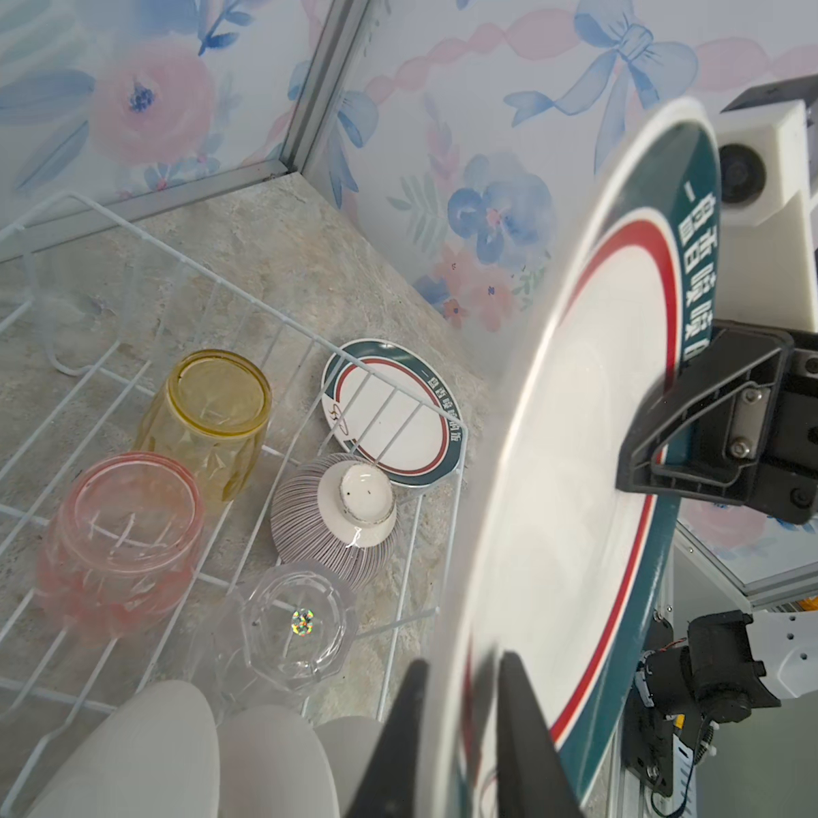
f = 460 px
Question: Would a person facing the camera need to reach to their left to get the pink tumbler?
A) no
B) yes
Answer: A

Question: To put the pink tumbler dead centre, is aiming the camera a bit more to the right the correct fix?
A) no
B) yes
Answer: A

